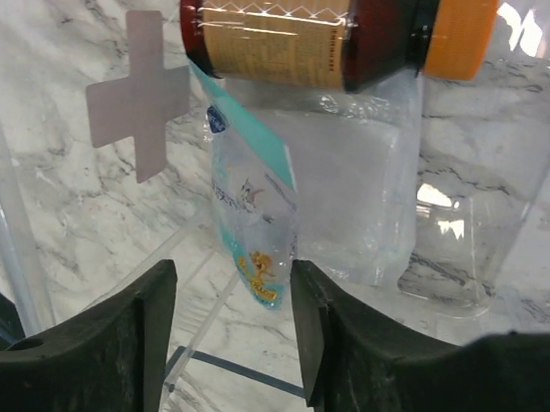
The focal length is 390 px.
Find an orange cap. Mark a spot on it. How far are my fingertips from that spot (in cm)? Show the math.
Where the fingertips would meet: at (233, 265), depth ≈ 14.9 cm
Orange cap: at (467, 6), depth ≈ 11.3 cm
Forward = object depth - fingertip depth = 11.3 - 14.9 = -3.6 cm
Right of the fingertips ≈ 7.0 cm
Down from the fingertips ≈ -8.0 cm
Straight-line distance = sqrt(forward^2 + right^2 + down^2) = sqrt((-3.6)^2 + 7.0^2 + (-8.0)^2) = 11.2 cm
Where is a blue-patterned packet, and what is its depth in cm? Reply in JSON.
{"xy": [253, 176], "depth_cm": 14.1}
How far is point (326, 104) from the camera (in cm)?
17.6
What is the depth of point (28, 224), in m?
0.305
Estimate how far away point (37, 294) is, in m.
0.351
